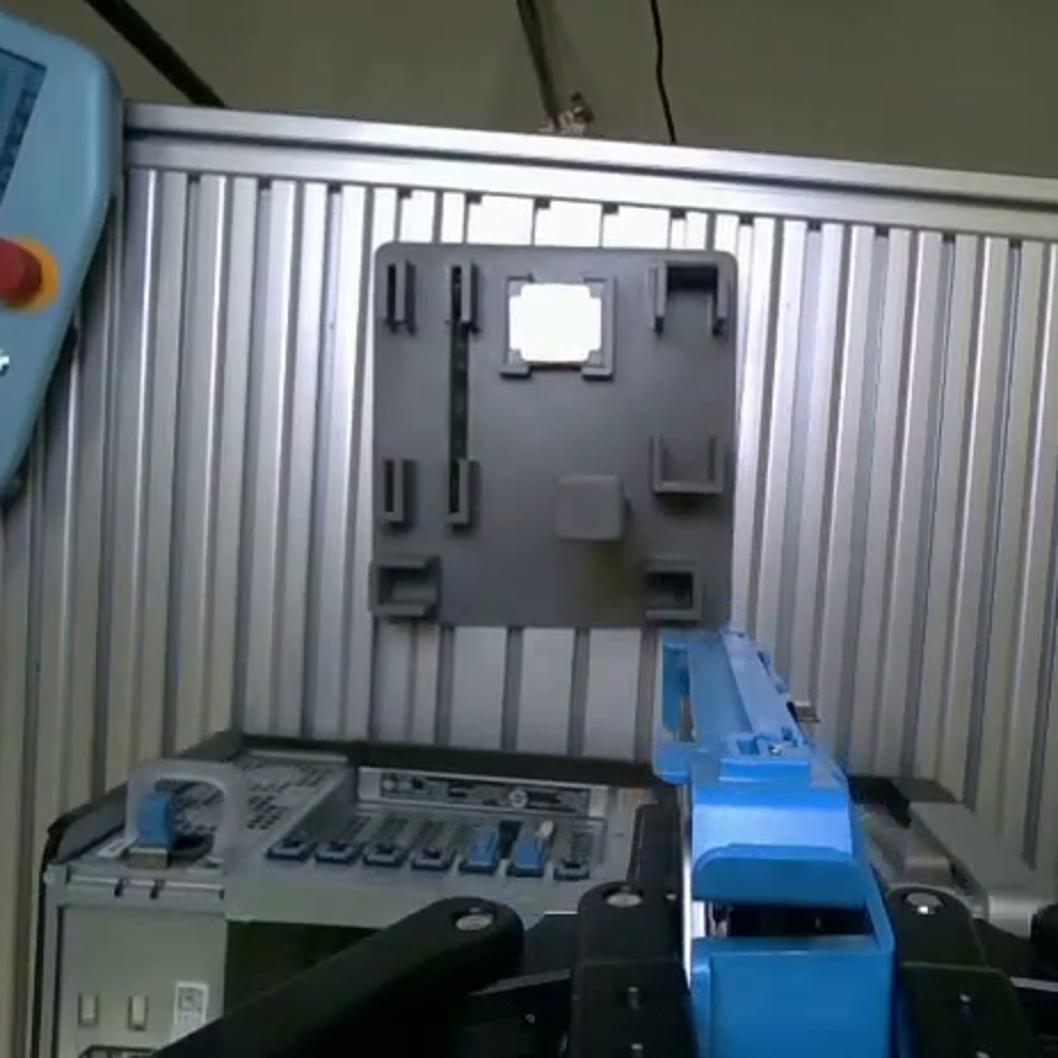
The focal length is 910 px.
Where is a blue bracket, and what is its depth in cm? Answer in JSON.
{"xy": [787, 1006], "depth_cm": 10.0}
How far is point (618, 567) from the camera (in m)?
0.521
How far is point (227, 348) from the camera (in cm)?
51.3
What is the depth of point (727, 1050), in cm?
10.0
